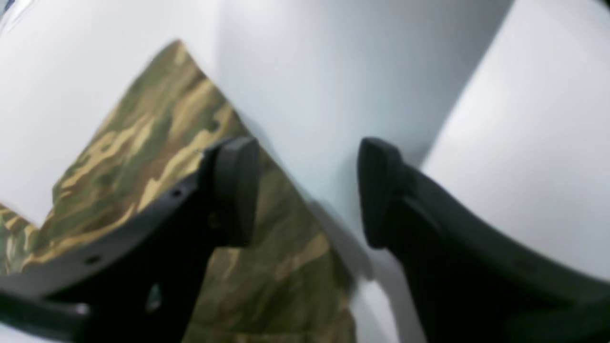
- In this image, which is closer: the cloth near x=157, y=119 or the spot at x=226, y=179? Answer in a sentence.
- The nearer one is the spot at x=226, y=179.
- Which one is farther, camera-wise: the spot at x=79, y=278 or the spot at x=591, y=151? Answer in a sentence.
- The spot at x=591, y=151 is deeper.
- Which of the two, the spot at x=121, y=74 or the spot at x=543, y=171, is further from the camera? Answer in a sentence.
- The spot at x=121, y=74 sits farther back.
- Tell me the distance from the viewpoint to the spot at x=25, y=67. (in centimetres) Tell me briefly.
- 32.6 cm from the camera.
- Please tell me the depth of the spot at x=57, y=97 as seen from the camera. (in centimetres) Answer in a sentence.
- It's 27.9 cm away.
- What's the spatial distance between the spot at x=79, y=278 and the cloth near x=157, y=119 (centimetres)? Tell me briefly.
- Close to 16.9 cm.
